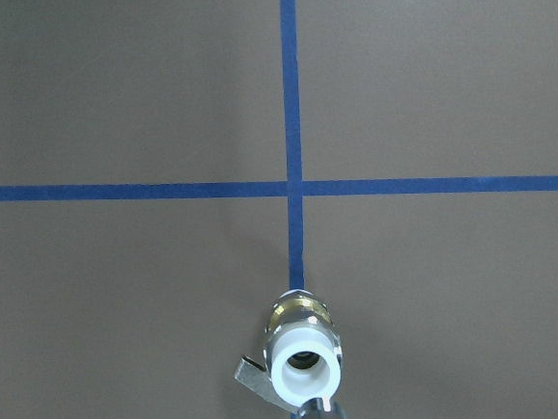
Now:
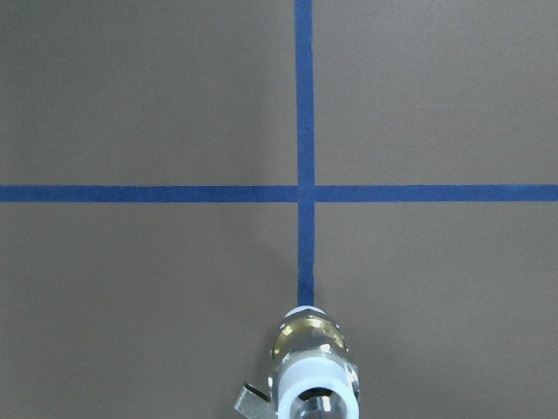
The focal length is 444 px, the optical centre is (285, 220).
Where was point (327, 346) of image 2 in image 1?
[314, 318]
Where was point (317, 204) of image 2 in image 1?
[304, 198]
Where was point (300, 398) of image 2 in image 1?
[290, 363]
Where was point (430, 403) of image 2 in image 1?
[410, 375]
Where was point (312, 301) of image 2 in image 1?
[302, 286]
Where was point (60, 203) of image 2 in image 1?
[73, 201]
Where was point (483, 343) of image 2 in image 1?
[456, 320]
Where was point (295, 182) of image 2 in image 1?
[285, 178]
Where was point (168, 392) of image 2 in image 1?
[174, 370]
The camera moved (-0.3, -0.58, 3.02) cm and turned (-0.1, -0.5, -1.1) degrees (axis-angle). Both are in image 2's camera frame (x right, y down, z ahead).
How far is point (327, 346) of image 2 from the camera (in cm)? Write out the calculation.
In image 1: (314, 318)
Lens distortion: small
With the camera's turn undone = (314, 318) rotated by (0.1, 0.5, 1.1) degrees = (316, 318)
Parallax in y = 318 - 346 = -28 px
Pixels from centre = 318 - 220 = 98 px
Depth = (focal length * move down - pixels from centre * move ahead) / parallax = (444 * (-0.58) - 98 * 3.02) / (-28) = (-257.52 - 295.96) / (-28) = -553.48 / (-28) = 19.8 cm
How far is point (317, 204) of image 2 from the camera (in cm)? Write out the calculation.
In image 1: (304, 198)
Lens distortion: small
With the camera's turn undone = (304, 198) rotated by (0.1, 0.5, 1.1) degrees = (308, 198)
Parallax in x = 308 - 317 = -9 px, too small to triangulate
Depth ≈ 26.4 cm
